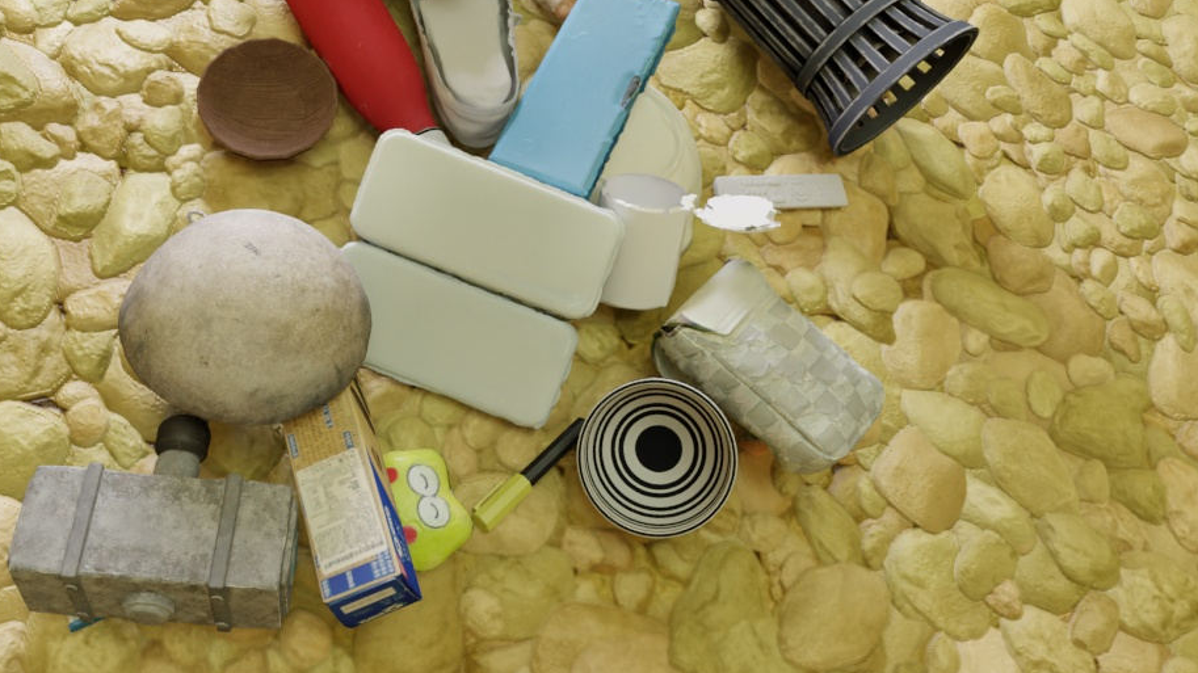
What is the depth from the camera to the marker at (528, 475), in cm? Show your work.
Edges: (475, 522), (584, 420)
Real size across the view ≈ 11.6 cm
Size in the image = sqrt((584 - 475)^2 + (522 - 420)^2) = 149 px
Focal length ≈ 1200 px
Depth = focal length * real size / size in the image = 1200 * 11.6 / 149 = 93.4 cm
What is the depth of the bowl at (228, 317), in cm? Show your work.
Edges: (118, 318), (371, 318)
Real size across the view ≈ 17.8 cm
Size in the image = 371 - 118 = 253 px
Depth = focal length * real size / size in the image = 1200 * 17.8 / 253 = 84.4 cm
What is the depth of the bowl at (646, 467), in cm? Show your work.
Edges: (575, 457), (738, 457)
Real size across the view ≈ 12.6 cm
Size in the image = 738 - 575 = 163 px
Depth = focal length * real size / size in the image = 1200 * 12.6 / 163 = 92.8 cm
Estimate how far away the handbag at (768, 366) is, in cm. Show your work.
Edges: (686, 301), (851, 451)
Real size across the view ≈ 17.9 cm
Size in the image = sqrt((851 - 686)^2 + (451 - 301)^2) = 223 px
Depth = focal length * real size / size in the image = 1200 * 17.9 / 223 = 96.3 cm
